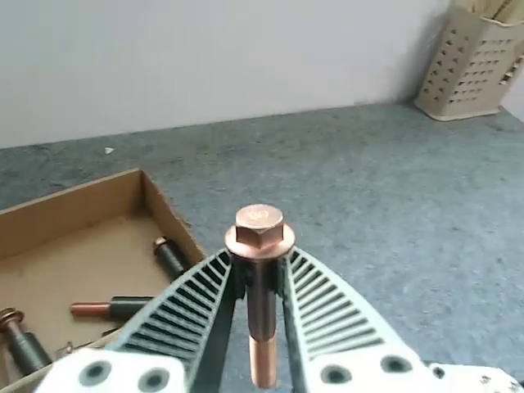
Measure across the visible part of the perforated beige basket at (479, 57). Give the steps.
True span ≈ 16.1 cm
Opposite edges: (454, 118), (495, 20)
Span in pixels = √((495 - 454)² + (118 - 20)²) = 106 px
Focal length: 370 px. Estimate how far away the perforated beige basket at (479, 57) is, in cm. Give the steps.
Distance from the camera = focal length · true span / span in pixels = 370 · 16.1 / 106 = 56.2 cm
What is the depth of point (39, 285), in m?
0.31
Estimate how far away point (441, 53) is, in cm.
59.1
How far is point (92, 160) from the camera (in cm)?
43.3
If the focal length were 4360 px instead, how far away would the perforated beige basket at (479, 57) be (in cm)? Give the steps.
Distance from the camera = focal length · true span / span in pixels = 4360 · 16.1 / 106 = 662.2 cm
